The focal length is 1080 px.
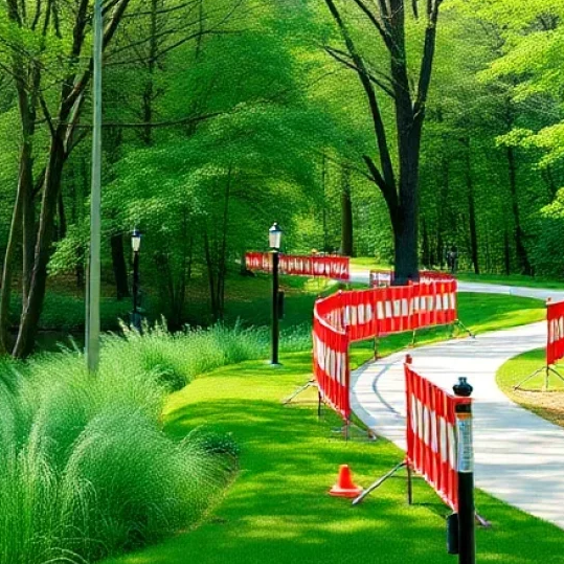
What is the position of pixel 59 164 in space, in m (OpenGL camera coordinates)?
(-4.93, 2.59, -23.53)

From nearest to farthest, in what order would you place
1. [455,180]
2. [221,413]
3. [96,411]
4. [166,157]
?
[96,411] < [221,413] < [166,157] < [455,180]

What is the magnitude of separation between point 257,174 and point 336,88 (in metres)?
6.03

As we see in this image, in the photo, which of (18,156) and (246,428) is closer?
(246,428)

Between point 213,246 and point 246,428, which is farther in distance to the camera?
point 213,246

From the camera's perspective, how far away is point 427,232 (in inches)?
2489

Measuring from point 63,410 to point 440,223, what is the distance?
50342 mm

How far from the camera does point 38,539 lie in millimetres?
8457

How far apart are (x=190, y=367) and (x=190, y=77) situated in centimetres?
1479

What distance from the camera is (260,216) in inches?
1353

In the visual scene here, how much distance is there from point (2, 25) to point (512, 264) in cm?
5410

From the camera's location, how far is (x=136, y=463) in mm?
9740

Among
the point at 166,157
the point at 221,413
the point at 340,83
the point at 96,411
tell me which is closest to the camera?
the point at 96,411

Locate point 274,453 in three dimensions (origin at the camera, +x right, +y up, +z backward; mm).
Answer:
(-88, -1900, -12044)

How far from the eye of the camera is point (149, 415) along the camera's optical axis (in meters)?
13.5

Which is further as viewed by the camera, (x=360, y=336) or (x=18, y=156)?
(x=18, y=156)

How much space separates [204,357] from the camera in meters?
21.4

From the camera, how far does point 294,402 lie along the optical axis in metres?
15.8

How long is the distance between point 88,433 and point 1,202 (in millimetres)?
33543

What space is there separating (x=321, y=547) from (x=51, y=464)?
2752 millimetres

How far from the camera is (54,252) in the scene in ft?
106

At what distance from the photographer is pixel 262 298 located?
43.5 meters

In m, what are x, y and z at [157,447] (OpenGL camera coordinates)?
(-1.18, -1.57, -10.22)
